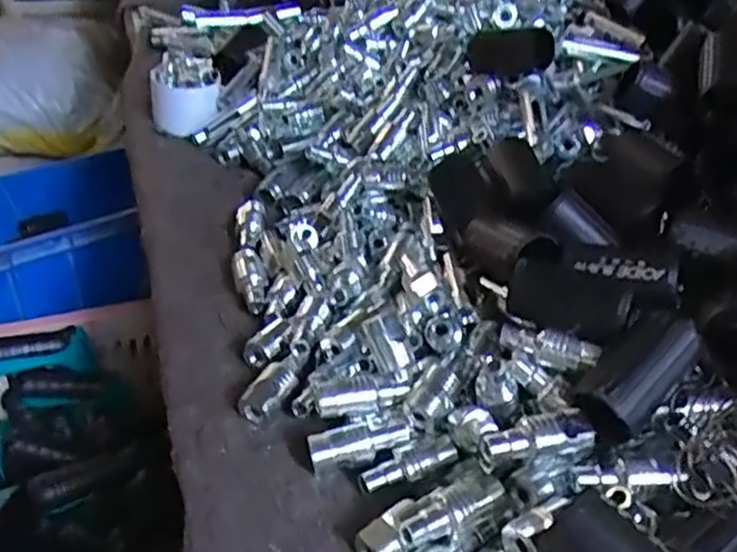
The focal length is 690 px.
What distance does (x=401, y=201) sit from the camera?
1.711ft

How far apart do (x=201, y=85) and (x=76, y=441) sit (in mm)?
374

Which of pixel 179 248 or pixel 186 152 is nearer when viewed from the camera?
pixel 179 248

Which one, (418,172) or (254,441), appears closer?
(254,441)

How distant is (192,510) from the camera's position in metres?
0.336

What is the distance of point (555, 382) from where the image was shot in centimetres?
34.7

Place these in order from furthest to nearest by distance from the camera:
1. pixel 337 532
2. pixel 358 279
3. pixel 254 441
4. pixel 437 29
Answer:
pixel 437 29, pixel 358 279, pixel 254 441, pixel 337 532

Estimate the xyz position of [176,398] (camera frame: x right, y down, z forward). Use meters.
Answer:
(-0.109, 0.069, 0.391)

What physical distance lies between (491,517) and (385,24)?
17.99 inches

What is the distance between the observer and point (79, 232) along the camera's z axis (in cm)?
81.5

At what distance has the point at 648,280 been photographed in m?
0.367

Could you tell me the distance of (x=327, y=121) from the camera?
58.3 cm

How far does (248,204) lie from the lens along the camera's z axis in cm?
52.9

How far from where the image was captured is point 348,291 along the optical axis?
42.7cm

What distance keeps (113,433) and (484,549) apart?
0.474 metres

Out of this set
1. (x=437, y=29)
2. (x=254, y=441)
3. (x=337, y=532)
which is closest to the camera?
(x=337, y=532)

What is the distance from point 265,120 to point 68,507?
0.398 meters

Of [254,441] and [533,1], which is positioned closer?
[254,441]

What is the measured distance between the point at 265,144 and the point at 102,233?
1.108 ft

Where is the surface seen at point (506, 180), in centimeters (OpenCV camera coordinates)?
(8.9, -6.2, 44.7)

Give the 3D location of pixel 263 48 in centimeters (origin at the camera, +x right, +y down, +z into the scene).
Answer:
(-10.2, -22.1, 66.9)

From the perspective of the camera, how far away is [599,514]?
268 mm

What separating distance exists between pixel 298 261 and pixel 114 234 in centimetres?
47.1
